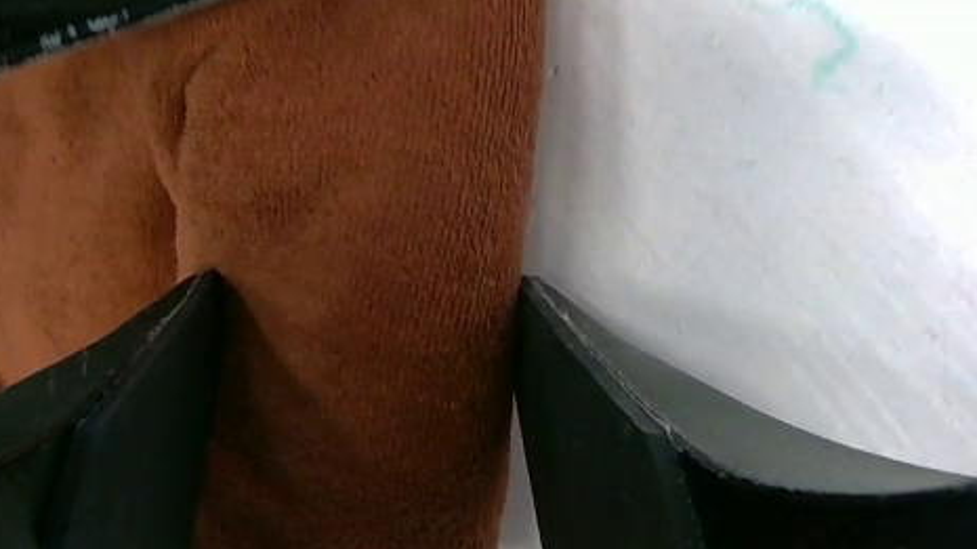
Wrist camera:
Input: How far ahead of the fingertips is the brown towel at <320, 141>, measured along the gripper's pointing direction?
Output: Along the tool axis, the brown towel at <320, 141> sits beyond the tool tip by 0.009 m.
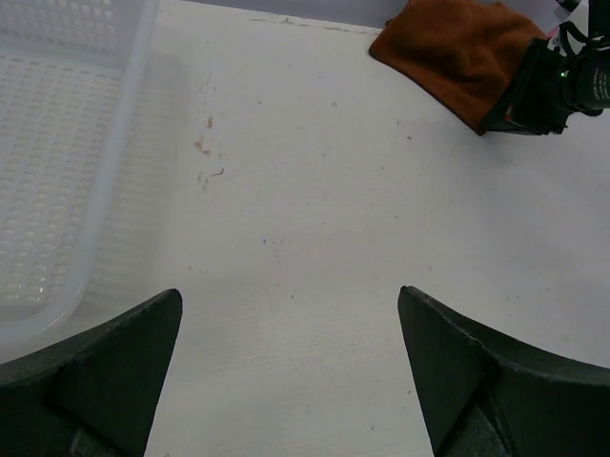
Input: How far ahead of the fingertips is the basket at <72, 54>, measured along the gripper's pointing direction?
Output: Along the tool axis, the basket at <72, 54> sits beyond the tool tip by 0.330 m.
